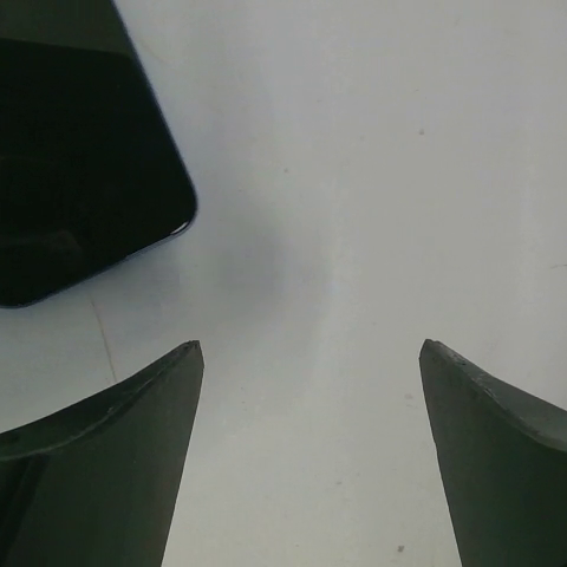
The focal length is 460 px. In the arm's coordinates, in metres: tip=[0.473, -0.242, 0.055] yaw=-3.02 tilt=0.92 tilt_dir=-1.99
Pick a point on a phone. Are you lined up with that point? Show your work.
Phone: at (60, 176)
Going straight down, the gripper lands at: (251, 320)
Error right in the picture ≈ -0.064 m
Error up in the picture ≈ 0.053 m
Picture right, in the arm's axes = (cos(yaw), sin(yaw)) = (cos(-3.02), sin(-3.02)) = (-0.993, -0.121)
Picture up, in the arm's axes = (-sin(yaw), cos(yaw)) = (0.121, -0.993)
Move = error right * picture right + error up * picture up = -0.064 * (-0.993, -0.121) + 0.053 * (0.121, -0.993) = (0.070, -0.045) m
Target = tip + move = (0.473, -0.242) + (0.070, -0.045) = (0.543, -0.287) m
Distance to move = sqrt(0.070^2 + (-0.045)^2) = 0.083 m
Lined up (within 0.02 m)? 0.083 >= 0.02, so no
